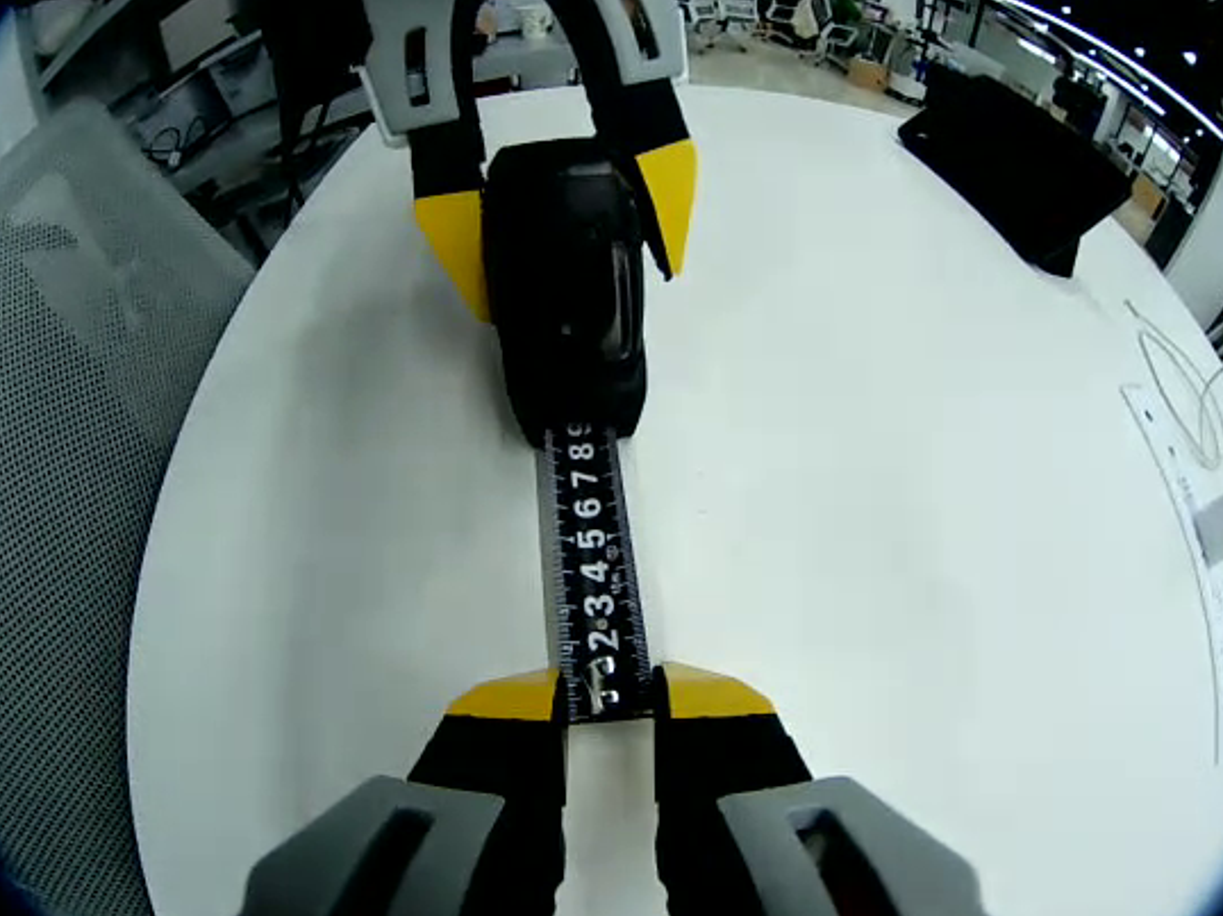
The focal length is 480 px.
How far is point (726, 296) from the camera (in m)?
0.212
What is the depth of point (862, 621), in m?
0.132
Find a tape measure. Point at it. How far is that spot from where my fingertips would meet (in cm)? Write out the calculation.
Where the fingertips would meet: pixel (613, 664), depth ~ 12.5 cm
Tape measure: pixel (596, 623), depth ~ 12.4 cm
Ahead = object depth - fingertip depth = 12.4 - 12.5 = -0.1 cm
Right of the fingertips ~ -0.5 cm
Down from the fingertips ~ -1.3 cm
Total distance = sqrt(ahead**2 + right**2 + down**2) = sqrt((-0.1)**2 + (-0.5)**2 + (-1.3)**2) = 1.4 cm
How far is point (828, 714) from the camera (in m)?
0.117
